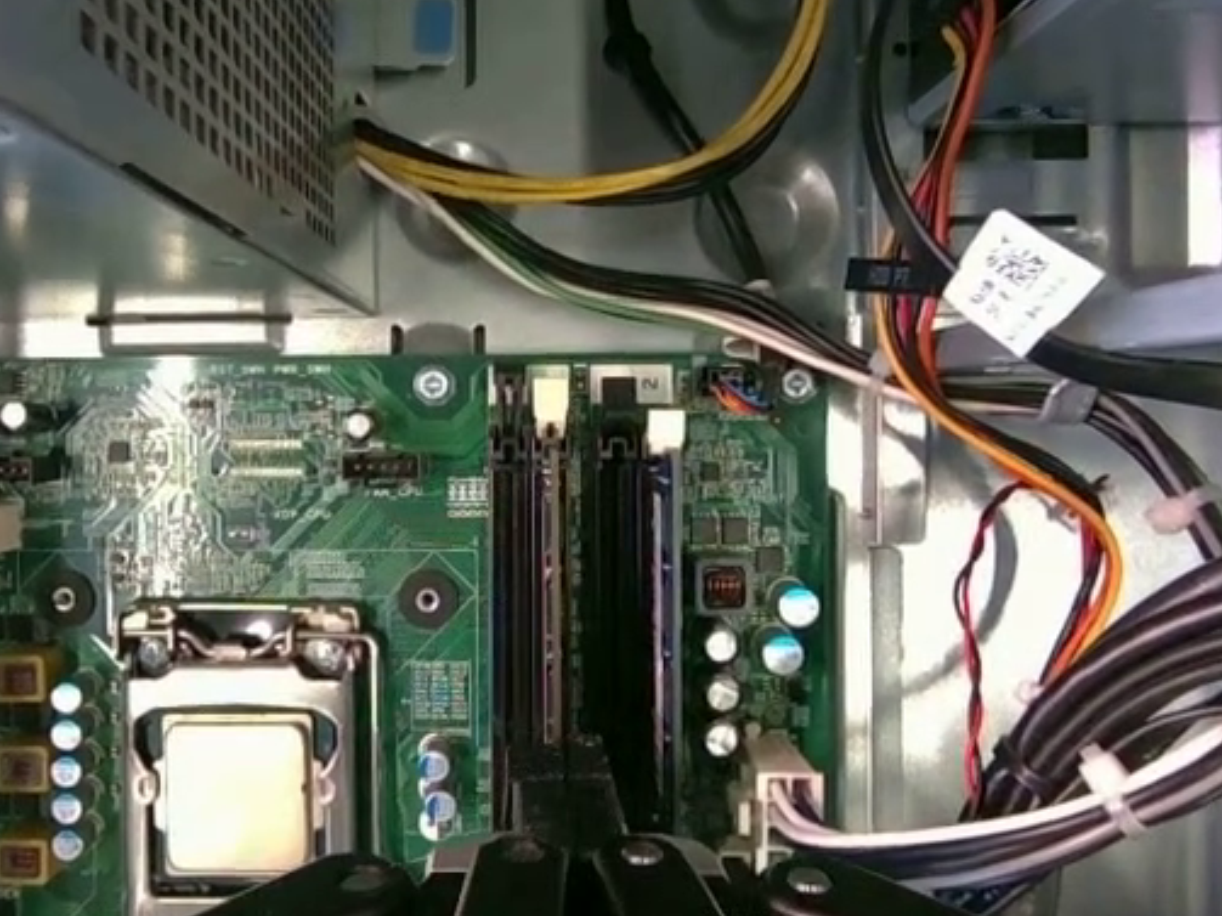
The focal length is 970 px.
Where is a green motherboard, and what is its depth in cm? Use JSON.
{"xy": [105, 640], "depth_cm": 19.5}
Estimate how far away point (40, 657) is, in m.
0.190
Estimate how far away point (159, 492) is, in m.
0.197
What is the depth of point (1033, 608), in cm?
20.6
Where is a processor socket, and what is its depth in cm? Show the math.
Position in the image: (251, 759)
Opposite edges: (126, 767), (377, 759)
Apparent size = √((377 − 126)² + (767 − 759)²) = 251 px
Physical size ≈ 4.9 cm
Distance = focal length × physical size ÷ apparent size = 970 × 4.9 ÷ 251 = 18.9 cm
